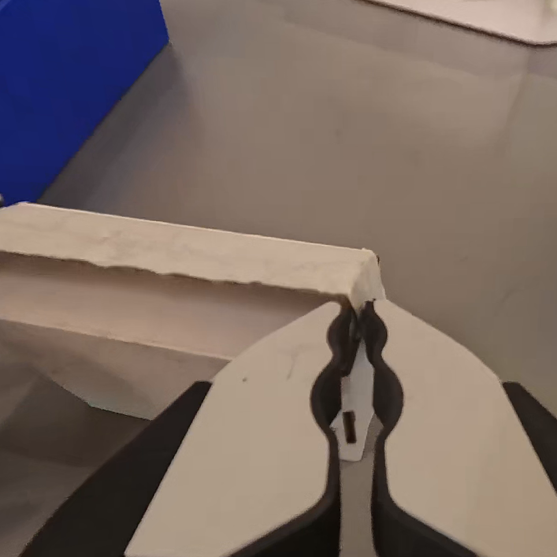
depth reading for the lid near (143, 243)	16.9cm
depth at the point at (399, 219)	31.8cm
farthest of the point at (430, 442) and the point at (51, 432)	The point at (51, 432)
the point at (43, 367) distance from viewpoint	21.9cm
the point at (435, 504)/the point at (162, 333) closer to camera	The point at (435, 504)
depth reading for the point at (182, 353)	15.6cm
distance the lid near (143, 243) to the point at (182, 353)	4.0cm
